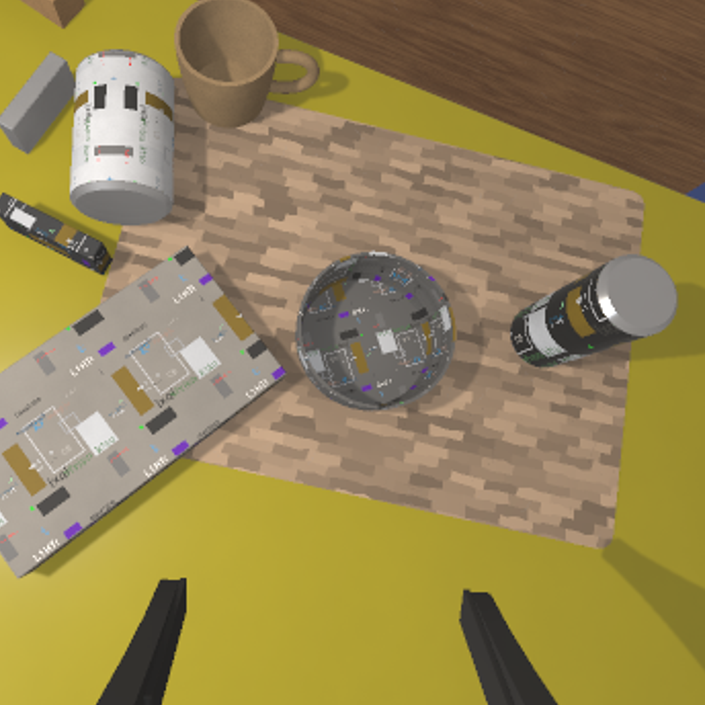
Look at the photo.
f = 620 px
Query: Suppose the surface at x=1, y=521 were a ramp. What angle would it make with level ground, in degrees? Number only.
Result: 0
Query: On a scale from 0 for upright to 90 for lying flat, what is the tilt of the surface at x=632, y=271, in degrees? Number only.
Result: 89
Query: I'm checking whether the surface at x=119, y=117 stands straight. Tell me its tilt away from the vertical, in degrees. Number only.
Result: 85
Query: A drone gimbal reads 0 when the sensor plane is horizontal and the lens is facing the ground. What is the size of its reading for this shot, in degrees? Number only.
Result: 15
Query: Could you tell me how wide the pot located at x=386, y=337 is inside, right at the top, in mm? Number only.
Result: 111
